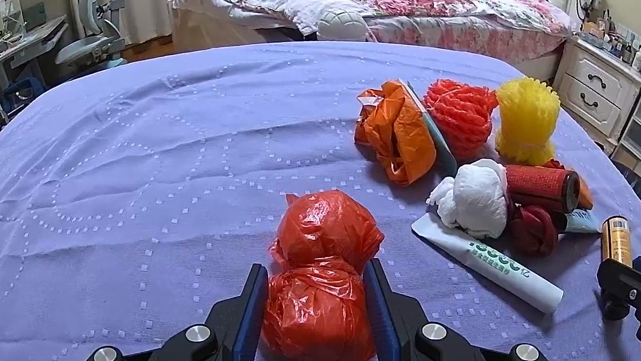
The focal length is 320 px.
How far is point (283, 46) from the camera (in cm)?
37.9
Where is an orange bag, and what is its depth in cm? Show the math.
Location: (389, 124)
Opposite edges: (372, 148), (421, 113)
Span in pixels = sqrt((421 - 372)^2 + (148 - 113)^2) = 60 px
True span: about 3.7 cm
Distance from the camera = focal length * true span / span in pixels = 320 * 3.7 / 60 = 19.7 cm
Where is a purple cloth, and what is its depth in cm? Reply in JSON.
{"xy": [127, 204], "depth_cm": 18.2}
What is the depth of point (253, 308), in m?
0.09
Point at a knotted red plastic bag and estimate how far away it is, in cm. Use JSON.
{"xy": [314, 314], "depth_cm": 9.7}
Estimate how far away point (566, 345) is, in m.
0.11
